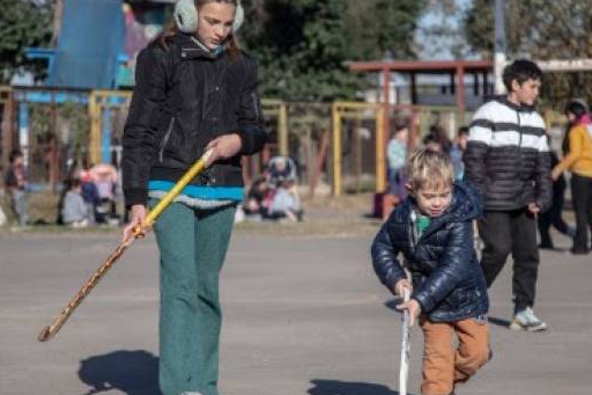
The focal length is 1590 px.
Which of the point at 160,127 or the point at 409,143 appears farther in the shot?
the point at 409,143

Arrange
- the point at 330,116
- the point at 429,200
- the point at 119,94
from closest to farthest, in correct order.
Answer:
the point at 429,200 → the point at 119,94 → the point at 330,116

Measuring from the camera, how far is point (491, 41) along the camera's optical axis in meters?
52.9

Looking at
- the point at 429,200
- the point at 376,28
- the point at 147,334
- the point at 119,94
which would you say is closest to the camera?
the point at 429,200

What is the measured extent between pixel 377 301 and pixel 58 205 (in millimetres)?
12672

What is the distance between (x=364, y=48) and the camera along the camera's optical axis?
203ft

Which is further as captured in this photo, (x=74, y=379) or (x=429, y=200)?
(x=74, y=379)

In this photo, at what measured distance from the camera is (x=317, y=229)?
23172 mm

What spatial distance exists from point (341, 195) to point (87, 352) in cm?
2523

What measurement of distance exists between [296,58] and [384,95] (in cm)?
1211

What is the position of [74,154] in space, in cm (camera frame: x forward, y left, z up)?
(2745, 380, 73)

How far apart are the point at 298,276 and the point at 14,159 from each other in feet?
33.1

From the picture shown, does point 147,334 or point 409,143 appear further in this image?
point 409,143

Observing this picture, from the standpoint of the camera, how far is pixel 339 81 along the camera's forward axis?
52.8 m

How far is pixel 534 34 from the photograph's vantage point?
30.1 metres

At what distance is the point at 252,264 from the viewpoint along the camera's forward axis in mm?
16864

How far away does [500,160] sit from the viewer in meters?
10.6

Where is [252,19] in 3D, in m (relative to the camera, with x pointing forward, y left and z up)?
(52.01, 1.41, 5.80)

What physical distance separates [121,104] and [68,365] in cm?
1911

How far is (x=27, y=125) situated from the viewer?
2657 centimetres

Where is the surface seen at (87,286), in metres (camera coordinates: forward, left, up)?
(6.96, 0.91, -0.39)

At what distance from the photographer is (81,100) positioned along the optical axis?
1073 inches

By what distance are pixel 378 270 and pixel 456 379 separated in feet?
2.08
